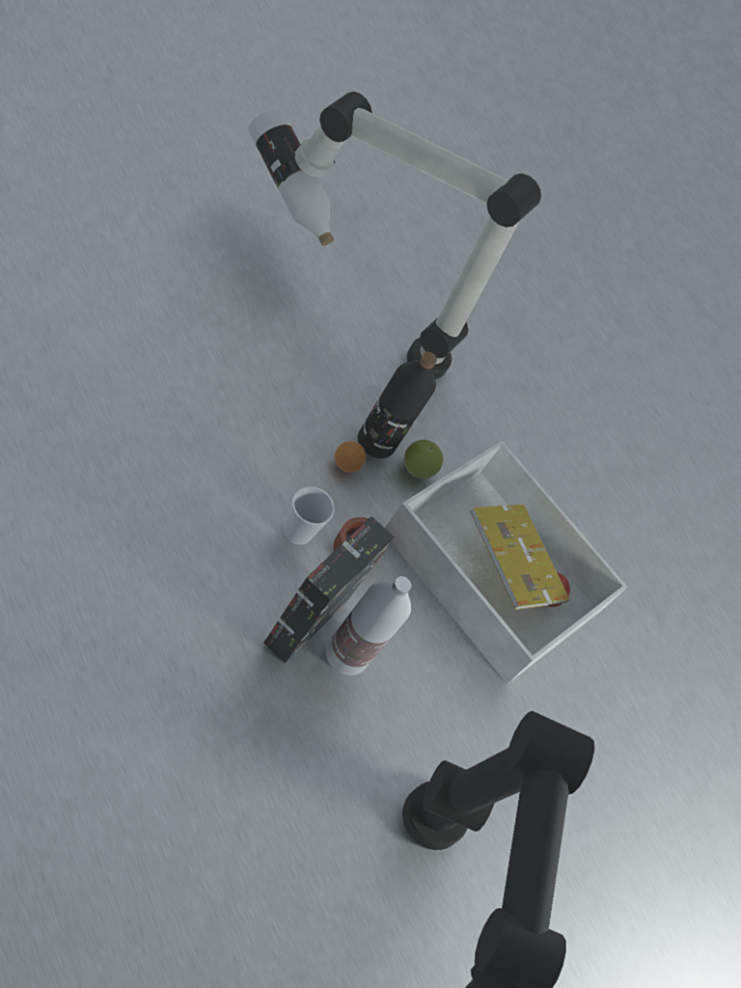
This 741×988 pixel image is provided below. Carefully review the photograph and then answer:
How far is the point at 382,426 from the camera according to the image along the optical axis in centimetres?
277.0

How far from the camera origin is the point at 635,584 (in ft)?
9.579

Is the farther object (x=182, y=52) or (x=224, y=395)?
(x=182, y=52)

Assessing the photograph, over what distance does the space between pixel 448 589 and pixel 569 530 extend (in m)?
0.302

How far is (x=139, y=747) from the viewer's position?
93.47 inches

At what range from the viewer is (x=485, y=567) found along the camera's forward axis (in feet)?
9.209

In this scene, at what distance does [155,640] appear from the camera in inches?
97.83

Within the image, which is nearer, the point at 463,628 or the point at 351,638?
the point at 351,638

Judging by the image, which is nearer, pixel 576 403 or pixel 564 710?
pixel 564 710

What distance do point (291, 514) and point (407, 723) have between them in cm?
45.7

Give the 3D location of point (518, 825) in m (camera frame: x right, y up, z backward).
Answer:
(0.217, -0.486, -1.978)

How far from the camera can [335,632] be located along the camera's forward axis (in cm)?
256.6

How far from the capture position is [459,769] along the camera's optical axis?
236.8cm

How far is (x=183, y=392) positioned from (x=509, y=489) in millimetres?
718

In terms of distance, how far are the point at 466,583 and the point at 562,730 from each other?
66.4 centimetres

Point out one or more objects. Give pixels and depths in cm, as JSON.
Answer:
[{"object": "box", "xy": [328, 589], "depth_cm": 232.9}, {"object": "book", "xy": [519, 556], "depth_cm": 271.5}]

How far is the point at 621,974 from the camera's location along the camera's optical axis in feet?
8.079

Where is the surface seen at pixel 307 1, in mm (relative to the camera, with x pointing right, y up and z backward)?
(-165, 1283, -3512)
